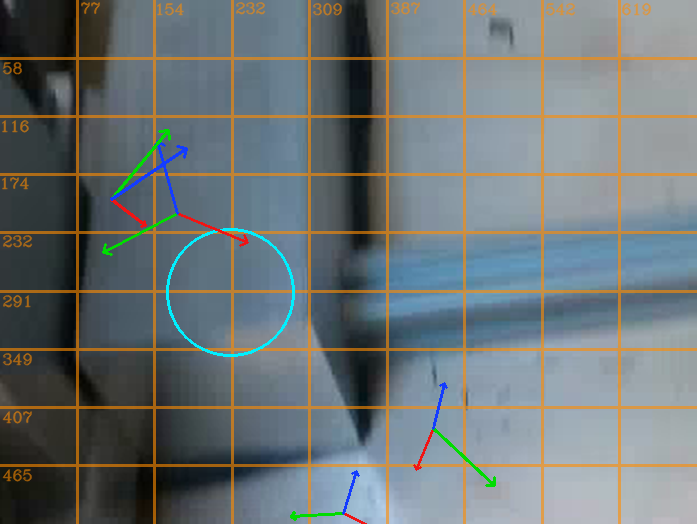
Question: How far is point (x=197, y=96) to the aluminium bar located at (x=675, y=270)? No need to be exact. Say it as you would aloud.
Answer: eighteen centimetres

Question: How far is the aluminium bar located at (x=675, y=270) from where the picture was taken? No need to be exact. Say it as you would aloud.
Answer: forty-eight centimetres

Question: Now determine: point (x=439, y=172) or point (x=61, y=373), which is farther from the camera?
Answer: point (x=439, y=172)

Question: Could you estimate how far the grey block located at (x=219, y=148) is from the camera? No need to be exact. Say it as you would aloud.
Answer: forty-nine centimetres

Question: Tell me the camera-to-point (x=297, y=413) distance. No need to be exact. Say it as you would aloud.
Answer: forty-seven centimetres

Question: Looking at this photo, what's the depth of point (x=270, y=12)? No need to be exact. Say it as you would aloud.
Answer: fifty-three centimetres

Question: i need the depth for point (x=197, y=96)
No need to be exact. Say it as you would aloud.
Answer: fifty-one centimetres

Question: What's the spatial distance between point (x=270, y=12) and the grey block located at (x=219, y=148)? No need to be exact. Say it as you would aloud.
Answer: seven centimetres

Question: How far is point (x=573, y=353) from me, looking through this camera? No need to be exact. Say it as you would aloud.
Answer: fifty centimetres

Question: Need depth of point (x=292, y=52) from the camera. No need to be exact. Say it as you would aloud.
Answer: fifty-one centimetres

